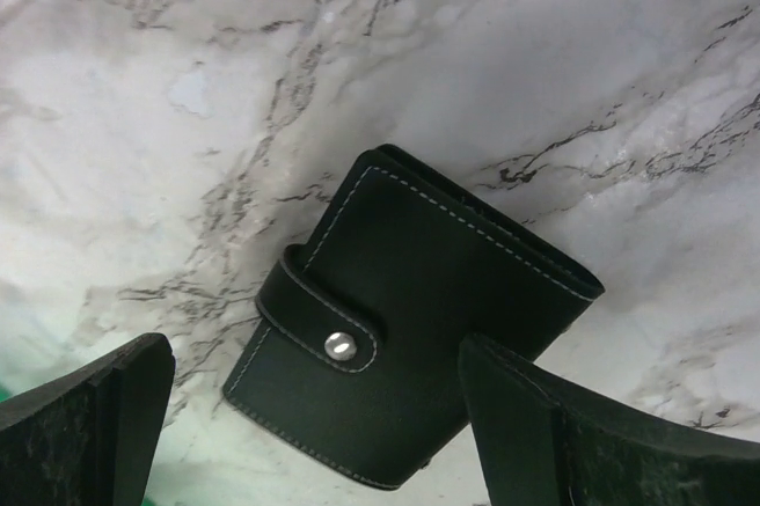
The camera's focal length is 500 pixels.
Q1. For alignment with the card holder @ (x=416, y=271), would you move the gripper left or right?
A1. Going by the photo, right.

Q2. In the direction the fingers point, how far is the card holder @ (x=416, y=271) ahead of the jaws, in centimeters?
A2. Something like 1.0 centimeters.

